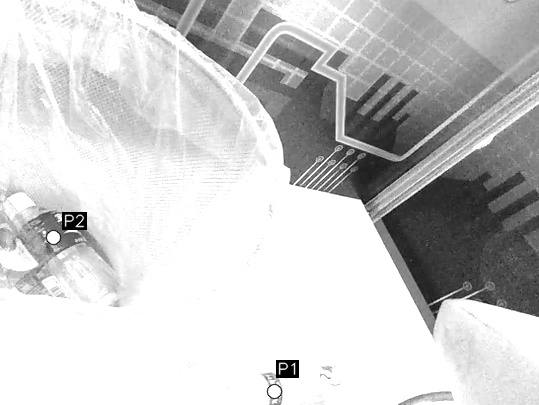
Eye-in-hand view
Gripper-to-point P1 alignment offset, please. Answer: 3.5 centimetres to the right, 34.3 centimetres down.
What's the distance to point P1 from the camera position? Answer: About 43.5 centimetres.
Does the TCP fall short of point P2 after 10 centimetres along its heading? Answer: Yes.
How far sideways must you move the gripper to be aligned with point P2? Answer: 19.4 centimetres to the left.
